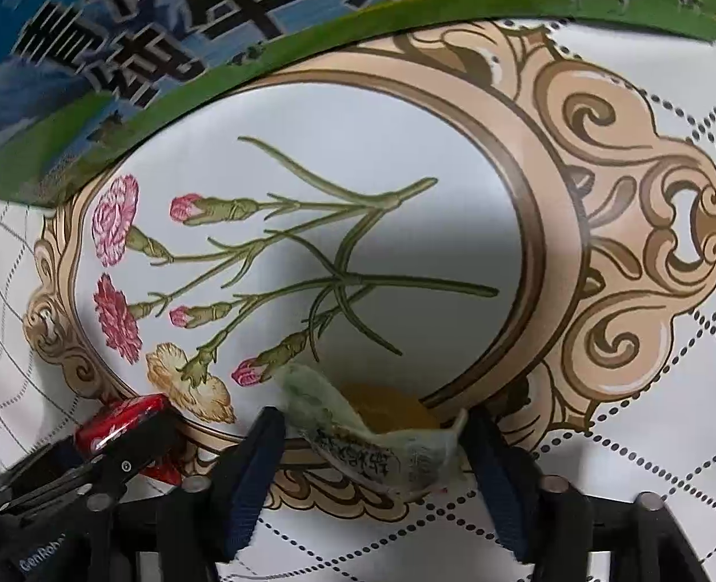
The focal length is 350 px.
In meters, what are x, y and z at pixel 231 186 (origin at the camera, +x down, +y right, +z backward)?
(-0.040, -0.047, -0.122)

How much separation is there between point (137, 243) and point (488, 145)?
0.15 m

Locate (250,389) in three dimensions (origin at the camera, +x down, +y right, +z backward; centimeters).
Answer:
(3.9, -4.4, -13.3)

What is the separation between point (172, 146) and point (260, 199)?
5.1cm

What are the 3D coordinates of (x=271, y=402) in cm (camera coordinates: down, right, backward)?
(4.4, -3.5, -13.2)

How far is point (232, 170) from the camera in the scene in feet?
0.40

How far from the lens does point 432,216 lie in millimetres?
104

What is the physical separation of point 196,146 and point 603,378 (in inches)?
6.78

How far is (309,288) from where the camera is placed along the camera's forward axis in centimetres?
12.0

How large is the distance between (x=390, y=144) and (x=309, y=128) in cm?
2.9

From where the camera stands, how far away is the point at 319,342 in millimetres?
122

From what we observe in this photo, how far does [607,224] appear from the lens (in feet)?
0.29

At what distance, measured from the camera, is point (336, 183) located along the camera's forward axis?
111mm

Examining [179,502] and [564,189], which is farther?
[564,189]

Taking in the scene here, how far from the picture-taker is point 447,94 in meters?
0.10

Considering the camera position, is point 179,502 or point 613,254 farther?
point 613,254

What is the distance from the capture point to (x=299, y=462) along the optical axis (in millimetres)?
130

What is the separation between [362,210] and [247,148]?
5.1cm

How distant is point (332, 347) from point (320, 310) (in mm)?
14

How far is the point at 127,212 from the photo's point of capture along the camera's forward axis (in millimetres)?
137
